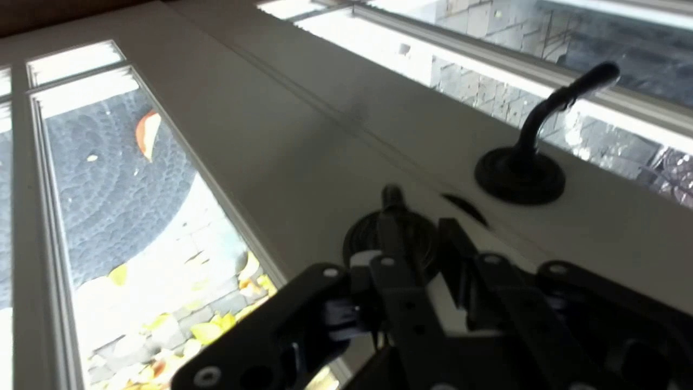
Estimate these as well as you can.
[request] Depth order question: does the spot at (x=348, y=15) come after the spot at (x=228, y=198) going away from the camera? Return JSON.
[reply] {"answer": true}
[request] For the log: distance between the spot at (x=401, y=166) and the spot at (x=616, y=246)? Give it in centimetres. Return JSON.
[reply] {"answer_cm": 16.0}
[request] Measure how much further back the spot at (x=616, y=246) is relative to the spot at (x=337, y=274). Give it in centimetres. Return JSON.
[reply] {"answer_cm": 13.9}
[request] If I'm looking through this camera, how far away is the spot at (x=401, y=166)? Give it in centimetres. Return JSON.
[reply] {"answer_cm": 33.2}
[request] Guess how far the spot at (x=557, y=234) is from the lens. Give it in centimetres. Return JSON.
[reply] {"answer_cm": 26.7}
